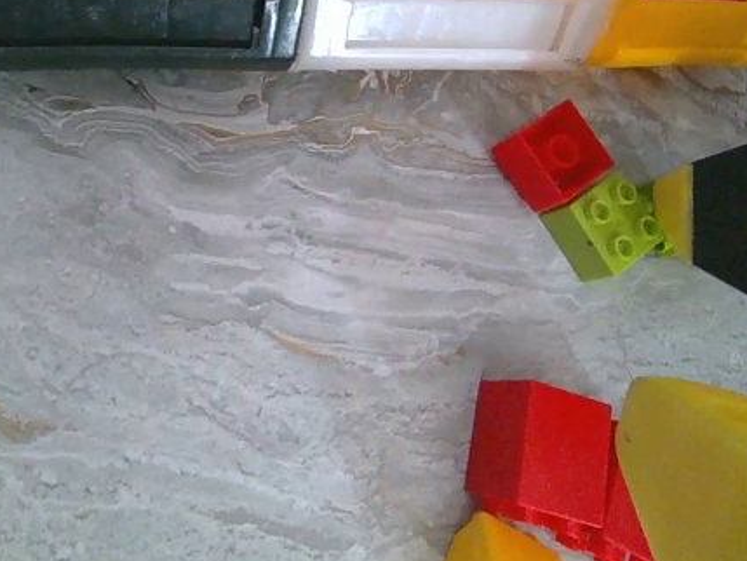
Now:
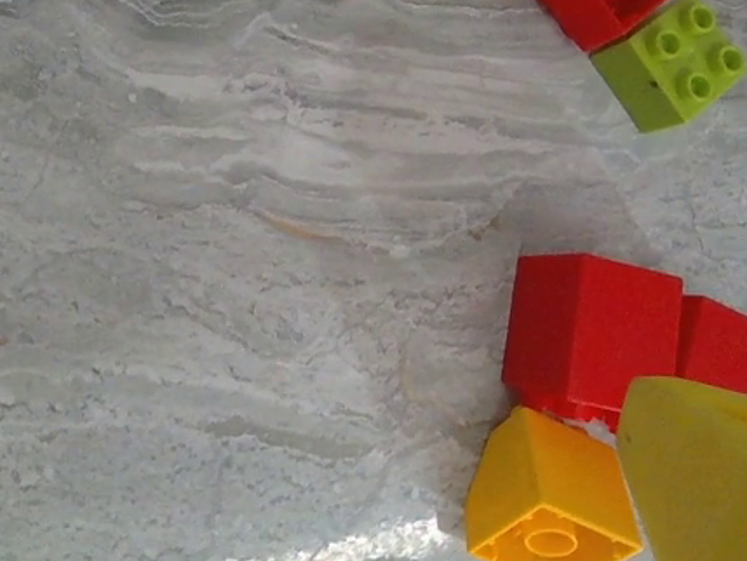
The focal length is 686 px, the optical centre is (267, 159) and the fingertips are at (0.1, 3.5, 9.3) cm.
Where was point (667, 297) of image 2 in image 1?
[601, 422]
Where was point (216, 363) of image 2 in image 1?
[227, 458]
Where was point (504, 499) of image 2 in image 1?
out of view
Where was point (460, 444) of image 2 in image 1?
[428, 544]
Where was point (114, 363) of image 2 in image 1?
[141, 453]
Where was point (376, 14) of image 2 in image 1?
[370, 173]
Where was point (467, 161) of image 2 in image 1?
[439, 297]
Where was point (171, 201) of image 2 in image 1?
[198, 316]
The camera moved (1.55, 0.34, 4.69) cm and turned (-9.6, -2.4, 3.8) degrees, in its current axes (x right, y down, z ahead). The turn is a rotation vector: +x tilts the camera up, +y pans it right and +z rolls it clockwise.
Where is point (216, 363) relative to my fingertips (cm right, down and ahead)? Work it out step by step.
In image 1: (227, 458)
Lens distortion: small
Corrected for the turn = (227, 458) rotated by (9.6, 2.4, -3.8) degrees = (272, 330)
Disparity in x = 272 - 216 = 56 px
Pixels from centre = 272 - 267 = 5 px
Depth = (focal length * move right - pixels from centre * move ahead) / disparity = (686 * 1.55 - 5 * 4.69) / 56 = (1063.3 - 23.45) / 56 = 1039.85 / 56 = 18.6 cm
Right of the camera = (x - centre x) * depth / focal length = (216 - 267) * 18.6 / 686 = -1.4 cm
Down from the camera = (y - centre y) * depth / focal length = (363 - 159) * 18.6 / 686 = 5.5 cm
Offset = (right, down, depth) - fingertips = (-1.4, 5.5, 18.6) - (0.1, 3.5, 9.3) = (-1.5, 2.0, 9.3) cm
Between the fingers? no
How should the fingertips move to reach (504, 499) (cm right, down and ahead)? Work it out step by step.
In image 1: out of view, so can't triangulate
Depth ≈ 17.9 cm
Right of the camera = (x - centre x) * depth / focal length = (504 - 267) * 17.9 / 686 = 6.2 cm
Down from the camera = (y - centre y) * depth / focal length = (499 - 159) * 17.9 / 686 = 8.9 cm
Offset = (right, down, depth) - fingertips = (6.2, 8.9, 17.9) - (0.1, 3.5, 9.3) = (6.1, 5.4, 8.6) cm
Between the fingers? no
